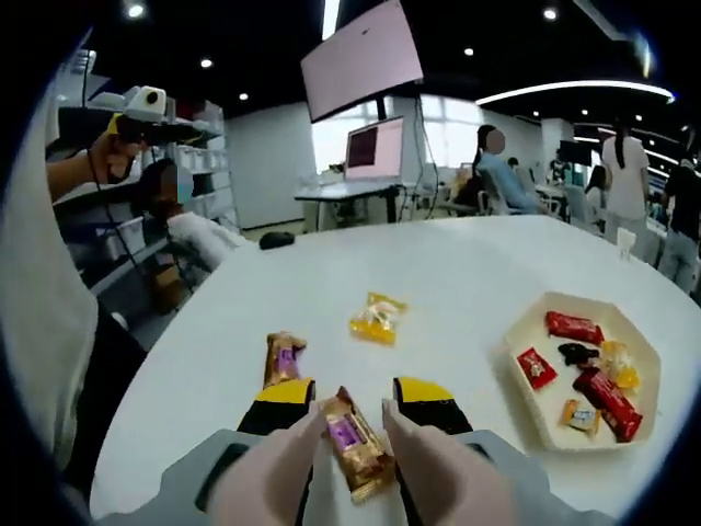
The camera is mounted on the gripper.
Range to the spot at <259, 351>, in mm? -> About 227 mm
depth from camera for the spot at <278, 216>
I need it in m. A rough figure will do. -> About 4.43 m
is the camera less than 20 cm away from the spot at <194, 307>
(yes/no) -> No
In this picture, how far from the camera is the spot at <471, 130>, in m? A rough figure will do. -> About 4.05 m
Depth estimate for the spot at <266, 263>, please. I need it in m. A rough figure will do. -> About 0.47 m
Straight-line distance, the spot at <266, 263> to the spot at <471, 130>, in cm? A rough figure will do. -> About 556 cm
